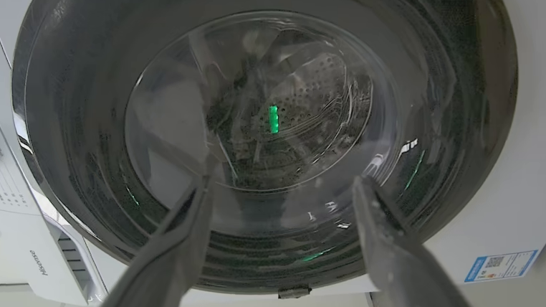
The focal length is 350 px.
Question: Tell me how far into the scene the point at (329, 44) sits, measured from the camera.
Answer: It's 13.3 inches away.

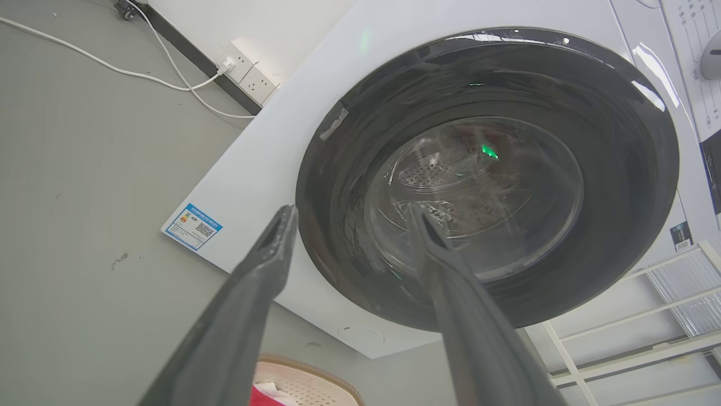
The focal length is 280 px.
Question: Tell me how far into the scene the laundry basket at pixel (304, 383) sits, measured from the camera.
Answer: It's 19.3 inches away.

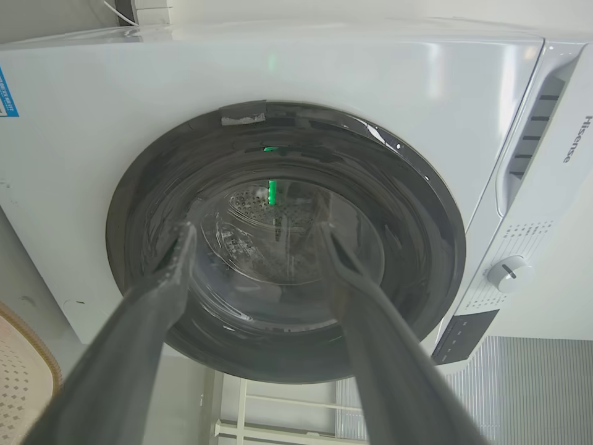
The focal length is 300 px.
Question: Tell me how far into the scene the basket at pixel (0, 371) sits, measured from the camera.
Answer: It's 15.9 inches away.

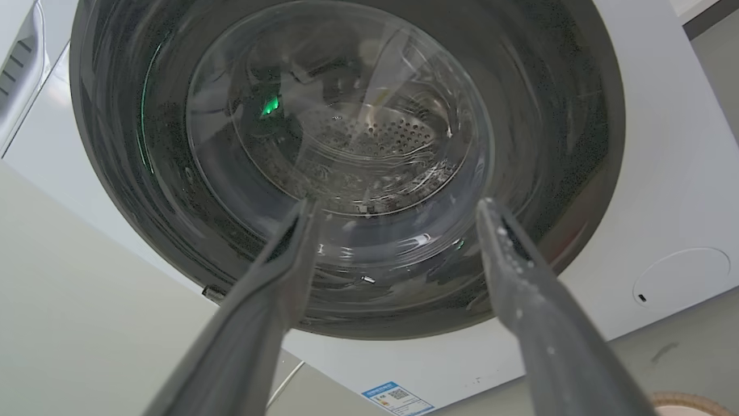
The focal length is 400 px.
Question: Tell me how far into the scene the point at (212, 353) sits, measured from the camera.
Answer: It's 3.0 inches away.

